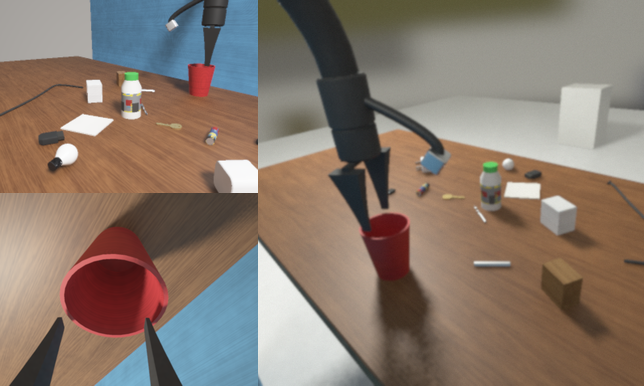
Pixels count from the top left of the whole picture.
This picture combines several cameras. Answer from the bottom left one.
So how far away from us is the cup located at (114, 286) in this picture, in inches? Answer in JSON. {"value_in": 8}
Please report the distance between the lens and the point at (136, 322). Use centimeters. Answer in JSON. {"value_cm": 15}
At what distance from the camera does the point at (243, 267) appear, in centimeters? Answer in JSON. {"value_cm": 35}
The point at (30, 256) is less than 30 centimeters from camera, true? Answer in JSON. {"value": true}
